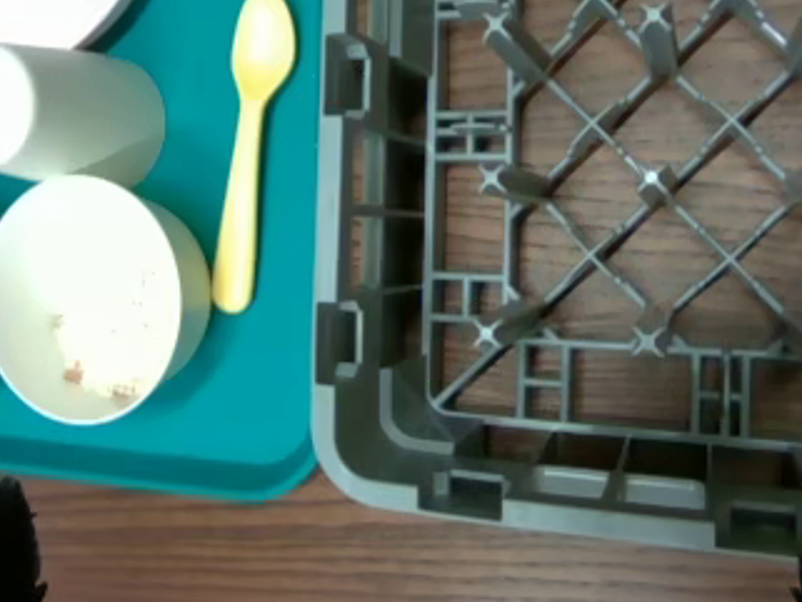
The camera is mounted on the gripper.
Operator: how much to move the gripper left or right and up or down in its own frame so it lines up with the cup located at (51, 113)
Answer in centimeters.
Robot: 16.7 cm left, 3.4 cm down
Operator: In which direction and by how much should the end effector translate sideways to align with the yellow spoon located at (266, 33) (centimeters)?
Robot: 7.6 cm left
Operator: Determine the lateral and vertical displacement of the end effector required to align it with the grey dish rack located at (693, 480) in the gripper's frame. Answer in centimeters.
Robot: 9.6 cm right, 12.7 cm down
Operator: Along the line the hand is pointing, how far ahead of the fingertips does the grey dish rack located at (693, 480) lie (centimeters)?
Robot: roughly 14.9 cm
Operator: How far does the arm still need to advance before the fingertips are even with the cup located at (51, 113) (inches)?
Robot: roughly 11.0 in
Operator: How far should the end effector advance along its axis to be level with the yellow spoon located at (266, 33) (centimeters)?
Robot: roughly 32.8 cm
